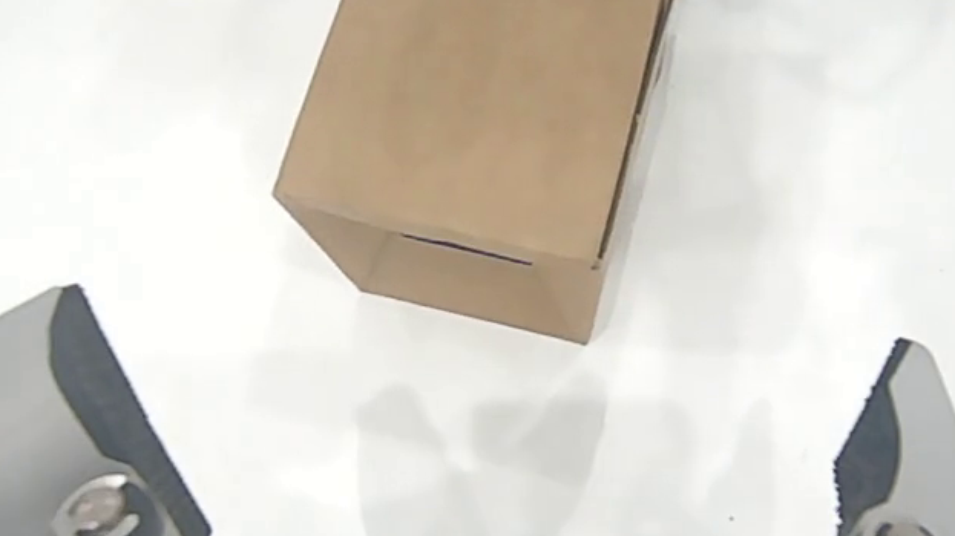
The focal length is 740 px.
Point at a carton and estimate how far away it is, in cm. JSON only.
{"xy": [468, 129], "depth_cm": 18.4}
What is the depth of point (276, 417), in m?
0.244
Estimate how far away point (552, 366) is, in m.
0.245
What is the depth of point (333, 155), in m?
0.184
